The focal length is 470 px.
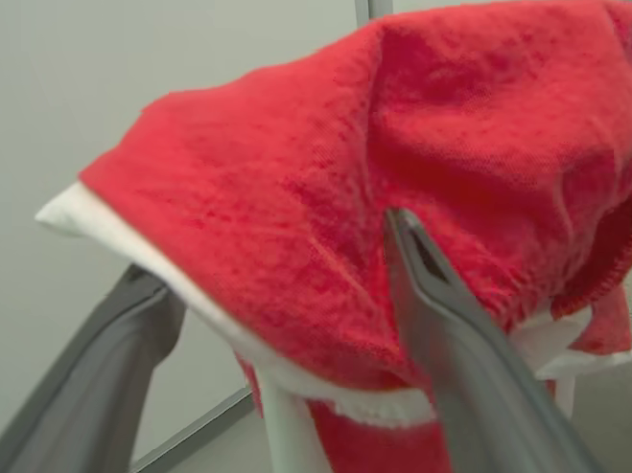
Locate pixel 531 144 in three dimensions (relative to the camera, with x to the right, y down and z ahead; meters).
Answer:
(0.051, -0.022, 0.112)

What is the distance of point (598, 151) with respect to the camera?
4.49 inches

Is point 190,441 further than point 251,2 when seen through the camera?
Yes

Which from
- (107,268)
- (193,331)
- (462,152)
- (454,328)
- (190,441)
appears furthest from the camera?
(190,441)

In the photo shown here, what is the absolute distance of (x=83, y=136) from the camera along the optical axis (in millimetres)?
491

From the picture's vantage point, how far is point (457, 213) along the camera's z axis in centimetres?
11.8

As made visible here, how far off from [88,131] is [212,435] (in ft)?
1.79

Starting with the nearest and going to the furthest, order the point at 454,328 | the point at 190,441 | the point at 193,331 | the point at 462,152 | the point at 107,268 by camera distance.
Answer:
the point at 454,328
the point at 462,152
the point at 107,268
the point at 193,331
the point at 190,441

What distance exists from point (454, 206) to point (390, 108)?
29 millimetres

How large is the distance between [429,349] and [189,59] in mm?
548

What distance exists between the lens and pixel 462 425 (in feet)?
0.24

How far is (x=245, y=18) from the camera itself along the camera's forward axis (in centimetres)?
58.0

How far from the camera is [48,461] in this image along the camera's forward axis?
57mm

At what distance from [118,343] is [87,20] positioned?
49.8 centimetres

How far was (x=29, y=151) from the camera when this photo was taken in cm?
45.9

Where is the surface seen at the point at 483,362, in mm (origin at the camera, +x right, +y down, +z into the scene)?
(25, 19, 74)

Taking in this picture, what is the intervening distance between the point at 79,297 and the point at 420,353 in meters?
0.55

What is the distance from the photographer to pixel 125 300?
0.261 feet

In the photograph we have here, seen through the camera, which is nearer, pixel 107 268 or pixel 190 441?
pixel 107 268

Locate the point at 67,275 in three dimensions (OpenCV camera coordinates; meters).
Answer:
(-0.292, 0.046, 0.530)

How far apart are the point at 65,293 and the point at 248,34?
400 mm

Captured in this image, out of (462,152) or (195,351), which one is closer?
(462,152)

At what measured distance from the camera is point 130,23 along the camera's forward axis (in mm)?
484
